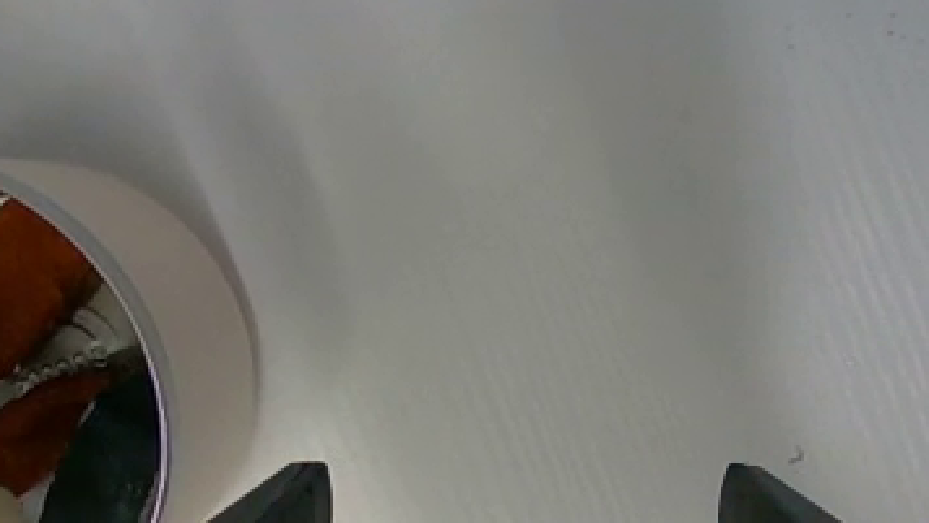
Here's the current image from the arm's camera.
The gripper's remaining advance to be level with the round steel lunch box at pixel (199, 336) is 7.6 cm.
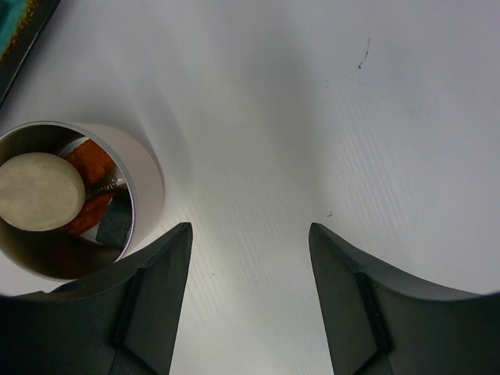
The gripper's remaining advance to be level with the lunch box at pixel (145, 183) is 7.0 cm.
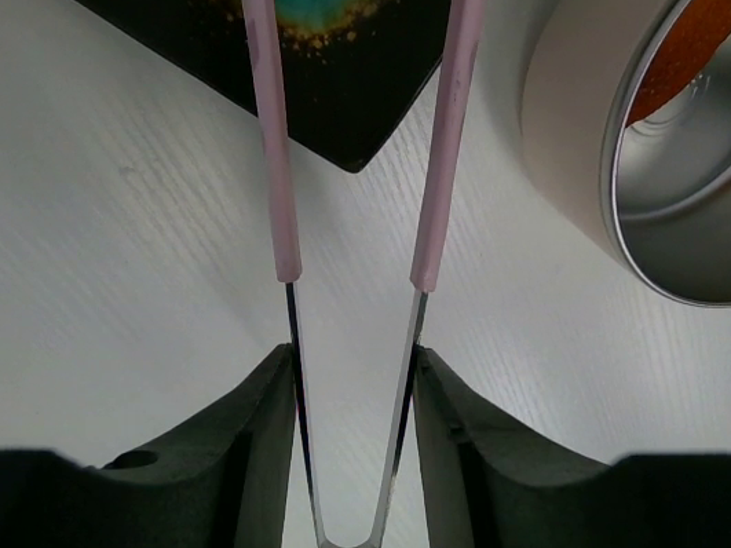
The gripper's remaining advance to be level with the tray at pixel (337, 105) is 6.2 cm.
